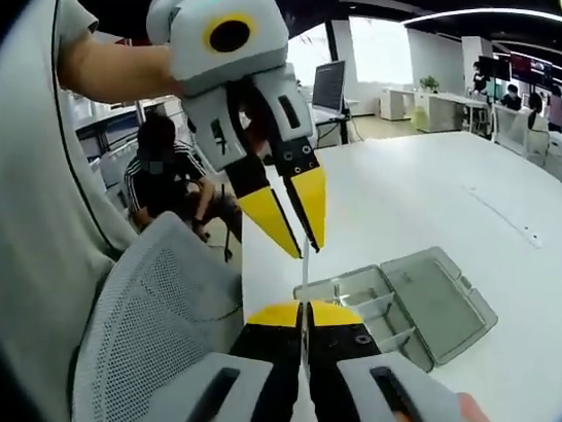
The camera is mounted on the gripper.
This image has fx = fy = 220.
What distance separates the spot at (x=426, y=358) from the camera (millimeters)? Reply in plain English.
It's roughly 147 millimeters from the lens.
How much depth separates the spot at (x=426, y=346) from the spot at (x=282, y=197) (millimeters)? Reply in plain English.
409 millimeters behind.
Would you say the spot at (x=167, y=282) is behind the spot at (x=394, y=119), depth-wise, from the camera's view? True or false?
false
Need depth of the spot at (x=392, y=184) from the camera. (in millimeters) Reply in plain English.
It's 508 millimeters away.
